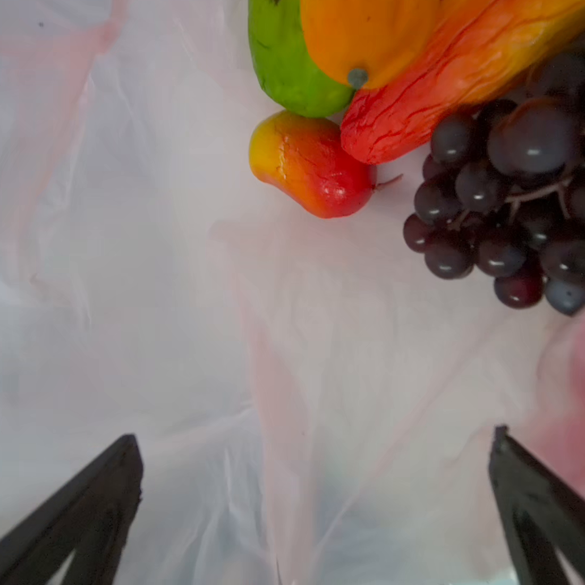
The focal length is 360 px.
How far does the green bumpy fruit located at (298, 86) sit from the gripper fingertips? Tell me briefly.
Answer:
Approximately 13.6 cm.
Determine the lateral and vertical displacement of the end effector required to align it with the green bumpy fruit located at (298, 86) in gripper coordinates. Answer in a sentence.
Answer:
It's 0.3 cm to the left and 7.8 cm up.
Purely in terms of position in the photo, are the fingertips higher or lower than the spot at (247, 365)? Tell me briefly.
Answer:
The fingertips are lower in the photo.
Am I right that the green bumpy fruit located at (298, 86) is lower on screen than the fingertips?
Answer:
No.
